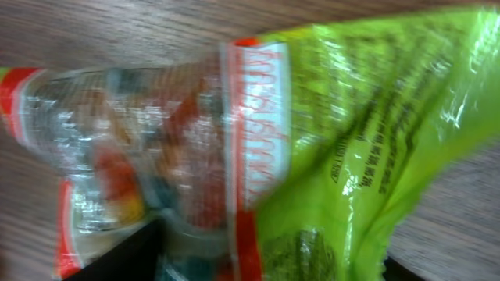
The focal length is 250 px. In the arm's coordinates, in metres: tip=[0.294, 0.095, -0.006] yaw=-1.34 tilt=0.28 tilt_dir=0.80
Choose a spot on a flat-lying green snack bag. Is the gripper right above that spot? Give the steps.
Flat-lying green snack bag: at (389, 101)
Going straight down, the gripper lands at: (247, 232)
Error right in the image: about 0.044 m
Error up in the image: about 0.049 m
Image right, in the arm's axes = (cos(yaw), sin(yaw)) = (cos(-1.34), sin(-1.34)) = (0.229, -0.973)
Image up, in the arm's axes = (-sin(yaw), cos(yaw)) = (0.973, 0.229)
Move = error right * image right + error up * image up = 0.044 * (0.229, -0.973) + 0.049 * (0.973, 0.229) = (0.058, -0.032) m
Target = tip + move = (0.294, 0.095) + (0.058, -0.032) = (0.352, 0.063) m
Length of the move = sqrt(0.058^2 + (-0.032)^2) = 0.066 m
Lined up (within 0.02 m)? 0.066 >= 0.02, so no
